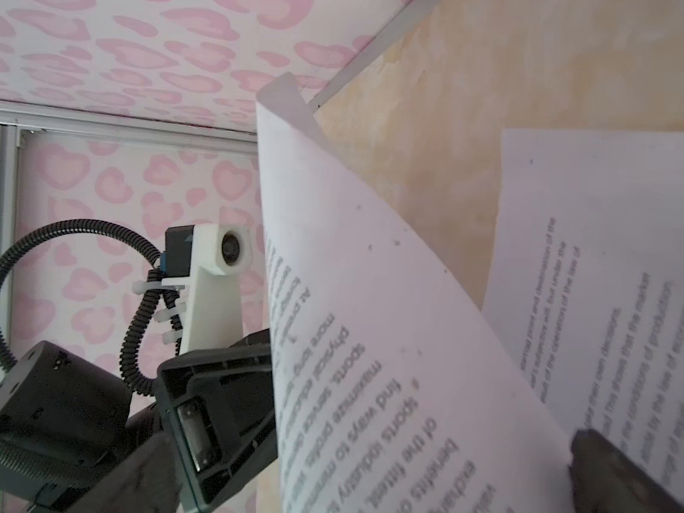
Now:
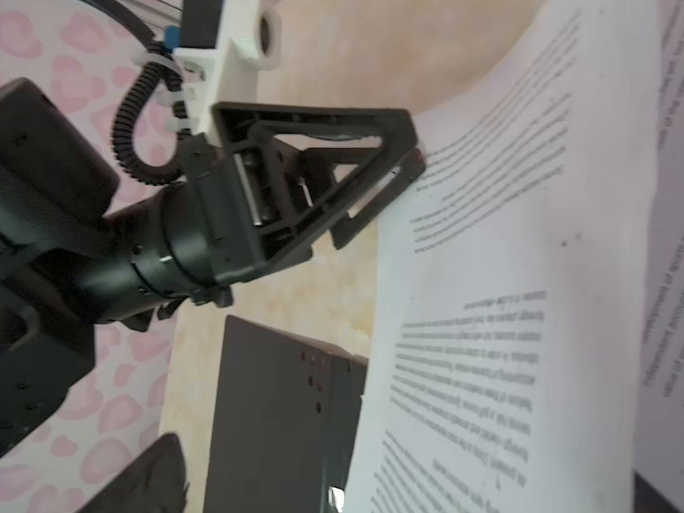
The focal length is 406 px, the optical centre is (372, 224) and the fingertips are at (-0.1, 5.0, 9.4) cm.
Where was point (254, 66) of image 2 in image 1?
[226, 276]
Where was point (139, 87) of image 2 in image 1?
[143, 310]
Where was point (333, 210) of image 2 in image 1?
[262, 446]
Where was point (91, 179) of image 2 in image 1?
[107, 406]
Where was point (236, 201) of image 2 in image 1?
[181, 450]
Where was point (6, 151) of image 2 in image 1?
[28, 425]
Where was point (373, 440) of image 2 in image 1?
out of view
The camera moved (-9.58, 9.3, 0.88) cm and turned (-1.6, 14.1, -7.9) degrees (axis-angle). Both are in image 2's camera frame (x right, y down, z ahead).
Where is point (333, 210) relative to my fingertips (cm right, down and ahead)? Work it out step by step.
In image 1: (262, 446)
Lens distortion: small
Without the rotation = (262, 446) rotated by (1.6, -14.1, 7.9) degrees = (114, 430)
Disparity in y = 430 - 210 = 220 px
Pixels from centre = 430 - 224 = 206 px
Depth = (focal length × move down - pixels from centre × move ahead) / disparity = (406 × 9.3 - 206 × 0.88) / 220 = (3775.8 - 181.28) / 220 = 3594.52 / 220 = 16.3 cm
Right of the camera = (x - centre x) × depth / focal length = (333 - 372) × 16.3 / 406 = -1.6 cm
Down from the camera = (y - centre y) × depth / focal length = (210 - 224) × 16.3 / 406 = -0.6 cm
Offset = (right, down, depth) - fingertips = (-1.6, -0.6, 16.3) - (-0.1, 5.0, 9.4) = (-1.5, -5.6, 6.9) cm
Between the fingers? no
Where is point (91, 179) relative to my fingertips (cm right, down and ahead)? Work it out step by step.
In image 1: (107, 406)
Lens distortion: small, but non-square pixels can throw off triangulation
Depth by eye ≈ 20.1 cm
Right of the camera ≈ -14.0 cm
Down from the camera ≈ -2.1 cm
Offset = (right, down, depth) - fingertips = (-14.0, -2.1, 20.1) - (-0.1, 5.0, 9.4) = (-13.9, -7.1, 10.7) cm
Between the fingers? no
